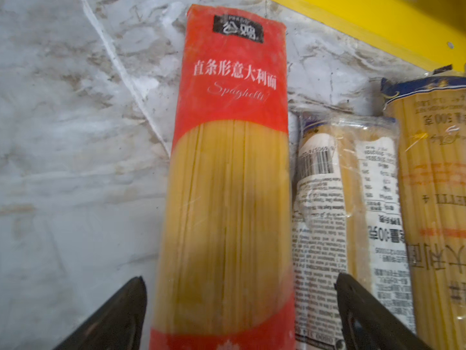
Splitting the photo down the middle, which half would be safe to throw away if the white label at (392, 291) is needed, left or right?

left

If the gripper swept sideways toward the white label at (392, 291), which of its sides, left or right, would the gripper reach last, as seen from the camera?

right

